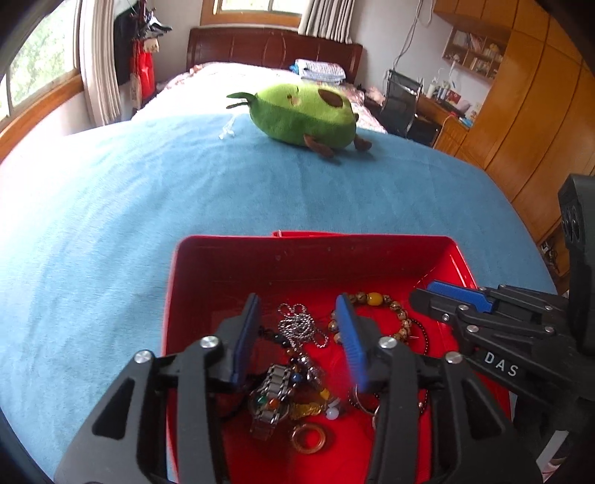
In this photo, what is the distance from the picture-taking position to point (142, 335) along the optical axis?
14.9cm

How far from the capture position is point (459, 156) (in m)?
1.560

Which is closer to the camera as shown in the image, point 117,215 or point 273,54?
point 117,215

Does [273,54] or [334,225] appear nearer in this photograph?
[334,225]

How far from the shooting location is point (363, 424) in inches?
5.50

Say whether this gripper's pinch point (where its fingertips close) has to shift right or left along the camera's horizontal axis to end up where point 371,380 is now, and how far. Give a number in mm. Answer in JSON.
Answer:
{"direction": "right", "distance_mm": 24}

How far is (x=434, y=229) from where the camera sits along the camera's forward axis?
299 mm

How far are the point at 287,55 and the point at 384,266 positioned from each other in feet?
8.146

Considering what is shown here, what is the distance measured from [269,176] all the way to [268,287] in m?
0.160

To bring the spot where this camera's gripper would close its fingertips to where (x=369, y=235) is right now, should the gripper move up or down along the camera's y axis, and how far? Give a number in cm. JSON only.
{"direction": "up", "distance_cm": 4.2}

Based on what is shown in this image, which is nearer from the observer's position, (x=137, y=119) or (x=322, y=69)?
(x=137, y=119)

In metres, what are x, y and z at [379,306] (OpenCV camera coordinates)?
(0.080, 0.061, 0.211)

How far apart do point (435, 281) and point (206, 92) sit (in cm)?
175.8

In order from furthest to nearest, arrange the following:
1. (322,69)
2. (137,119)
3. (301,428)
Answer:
(322,69)
(137,119)
(301,428)

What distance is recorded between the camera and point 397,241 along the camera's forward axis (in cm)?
18.4

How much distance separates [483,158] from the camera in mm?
1302

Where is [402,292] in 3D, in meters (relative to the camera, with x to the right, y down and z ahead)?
(0.112, 0.051, 0.225)

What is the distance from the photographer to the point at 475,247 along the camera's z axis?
0.299 meters

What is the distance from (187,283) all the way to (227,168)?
0.653ft

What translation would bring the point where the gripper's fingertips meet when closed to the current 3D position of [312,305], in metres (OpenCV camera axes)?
(0.012, 0.020, 0.070)

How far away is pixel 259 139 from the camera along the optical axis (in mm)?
352

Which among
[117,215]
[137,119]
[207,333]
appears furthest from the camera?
[137,119]

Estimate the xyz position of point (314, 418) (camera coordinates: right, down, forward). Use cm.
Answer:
(1.2, 13.6, 14.0)

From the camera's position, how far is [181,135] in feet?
1.098

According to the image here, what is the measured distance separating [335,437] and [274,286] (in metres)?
0.143

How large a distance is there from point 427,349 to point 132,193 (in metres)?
0.395

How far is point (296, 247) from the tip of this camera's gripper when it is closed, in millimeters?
49
